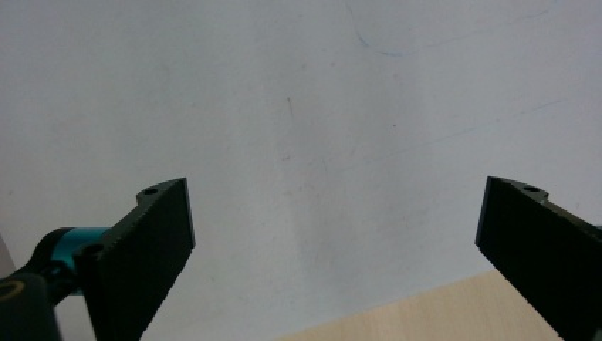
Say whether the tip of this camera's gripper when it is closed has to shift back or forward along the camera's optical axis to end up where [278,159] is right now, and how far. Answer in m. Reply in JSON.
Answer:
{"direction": "forward", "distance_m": 0.128}

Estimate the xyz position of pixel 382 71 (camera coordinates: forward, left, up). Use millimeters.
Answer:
(239, -64, 76)

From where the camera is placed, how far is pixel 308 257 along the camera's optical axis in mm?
252

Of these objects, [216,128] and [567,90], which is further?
[567,90]

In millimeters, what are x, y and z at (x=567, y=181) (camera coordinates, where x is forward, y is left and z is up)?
(263, -229, -9)

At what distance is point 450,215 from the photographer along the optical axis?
259mm

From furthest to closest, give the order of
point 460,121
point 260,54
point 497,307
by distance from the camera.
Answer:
point 497,307 > point 460,121 > point 260,54

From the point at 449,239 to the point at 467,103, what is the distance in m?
0.114

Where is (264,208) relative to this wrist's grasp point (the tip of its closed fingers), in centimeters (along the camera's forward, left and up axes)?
(13.2, 3.7, -2.3)

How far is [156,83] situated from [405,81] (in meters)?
0.188

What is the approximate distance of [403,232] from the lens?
0.257 m

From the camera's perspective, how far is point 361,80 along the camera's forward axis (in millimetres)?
238

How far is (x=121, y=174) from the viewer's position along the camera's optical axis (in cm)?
23.1

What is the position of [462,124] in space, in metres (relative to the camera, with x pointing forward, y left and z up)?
(0.250, -0.132, 0.037)

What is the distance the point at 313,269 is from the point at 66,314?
19.6 centimetres

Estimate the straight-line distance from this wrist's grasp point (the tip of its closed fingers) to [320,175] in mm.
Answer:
133

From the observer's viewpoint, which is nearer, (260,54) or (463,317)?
(260,54)

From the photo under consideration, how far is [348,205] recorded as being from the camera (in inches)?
9.84

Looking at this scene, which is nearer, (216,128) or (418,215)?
(216,128)

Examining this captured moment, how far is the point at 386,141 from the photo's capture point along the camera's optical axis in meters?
0.246

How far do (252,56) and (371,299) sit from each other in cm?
21.9

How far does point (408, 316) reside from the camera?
0.922ft

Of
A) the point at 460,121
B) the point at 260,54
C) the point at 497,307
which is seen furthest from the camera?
the point at 497,307

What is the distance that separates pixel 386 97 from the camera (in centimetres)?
24.2

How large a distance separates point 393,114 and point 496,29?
106 millimetres

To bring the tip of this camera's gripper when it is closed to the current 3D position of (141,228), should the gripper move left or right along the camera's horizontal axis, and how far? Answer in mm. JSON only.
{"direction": "left", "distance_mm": 45}

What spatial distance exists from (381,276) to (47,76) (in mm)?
296
